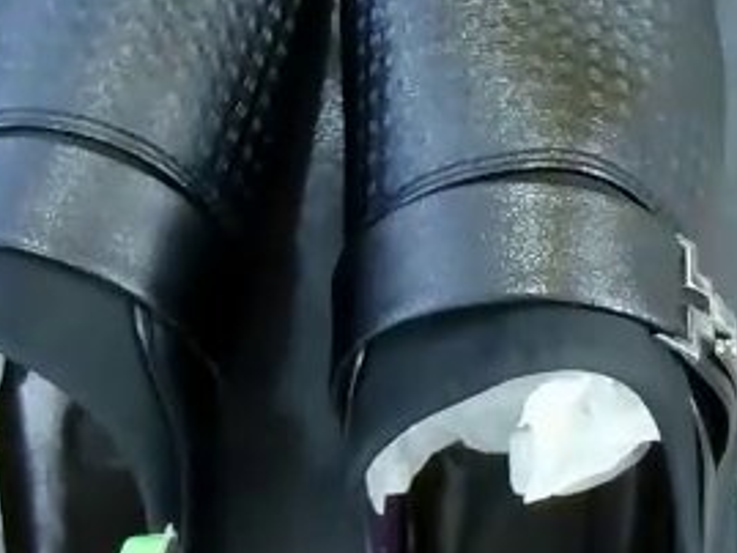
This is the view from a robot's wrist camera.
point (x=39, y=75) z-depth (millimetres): 176
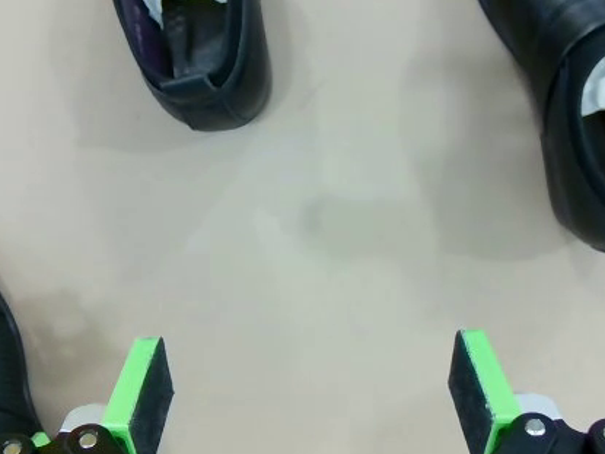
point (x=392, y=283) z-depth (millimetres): 352
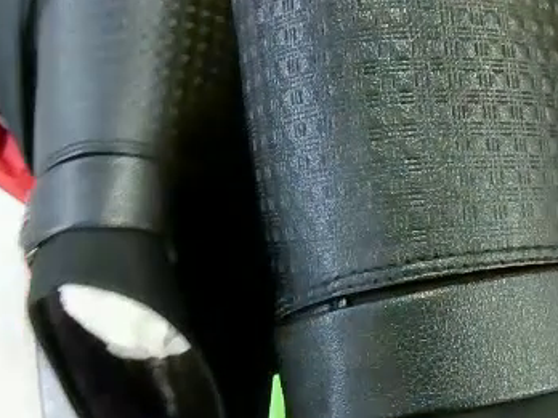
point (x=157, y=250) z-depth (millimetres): 158
